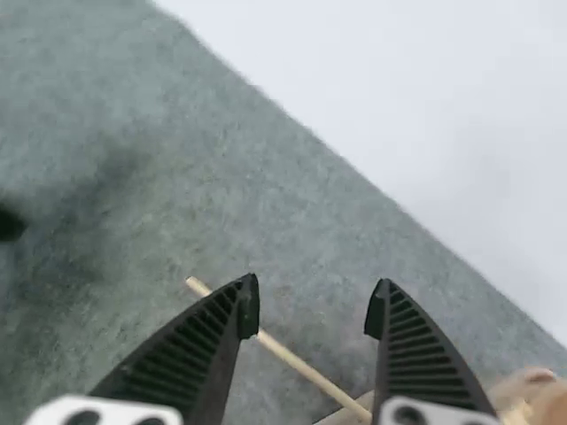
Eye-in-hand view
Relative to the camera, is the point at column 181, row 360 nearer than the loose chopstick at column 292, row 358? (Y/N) Y
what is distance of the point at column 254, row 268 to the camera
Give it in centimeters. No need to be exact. Maybe 34 centimeters.
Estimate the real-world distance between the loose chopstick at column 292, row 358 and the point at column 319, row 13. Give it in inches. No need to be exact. That's roughly 12 inches.
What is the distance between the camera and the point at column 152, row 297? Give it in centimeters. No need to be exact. That's 30 centimeters.
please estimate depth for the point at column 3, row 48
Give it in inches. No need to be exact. 14 inches, roughly.
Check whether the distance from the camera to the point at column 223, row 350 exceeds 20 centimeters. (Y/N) N
